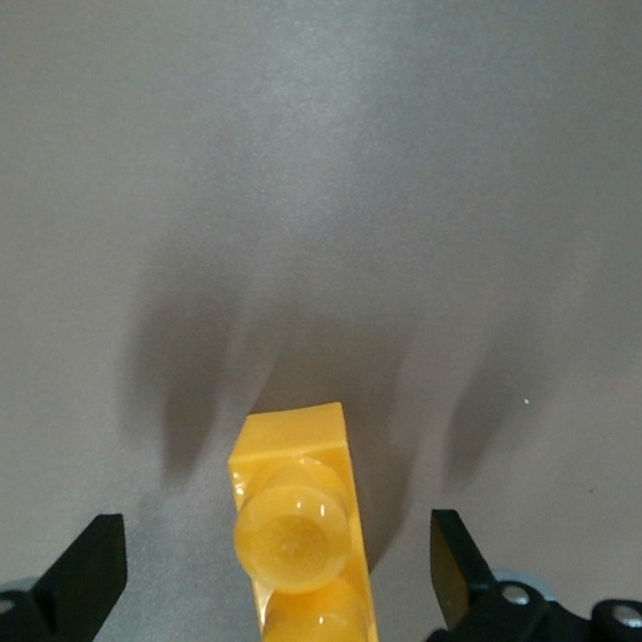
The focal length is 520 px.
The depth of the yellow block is 116 millimetres.
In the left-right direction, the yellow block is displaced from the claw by 7 millimetres right.
